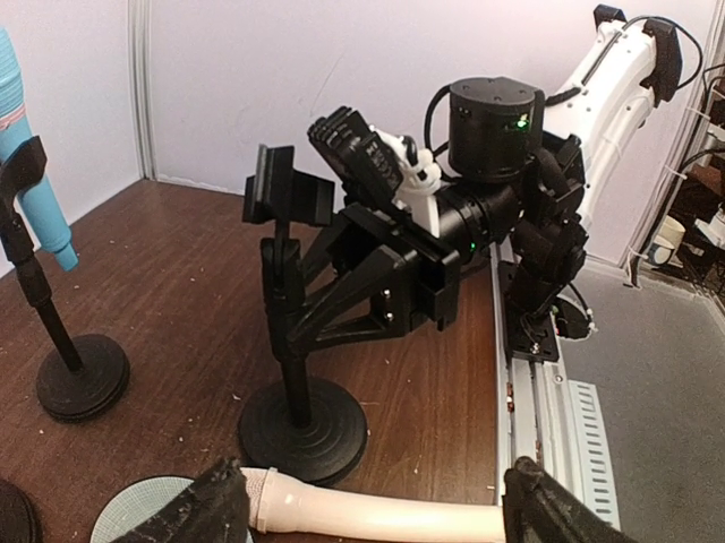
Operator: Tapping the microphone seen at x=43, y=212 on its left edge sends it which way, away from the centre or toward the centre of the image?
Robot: Toward the centre
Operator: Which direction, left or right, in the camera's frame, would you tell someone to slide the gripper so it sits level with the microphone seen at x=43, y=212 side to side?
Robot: Left
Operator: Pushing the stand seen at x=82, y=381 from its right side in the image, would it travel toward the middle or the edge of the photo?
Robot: The edge
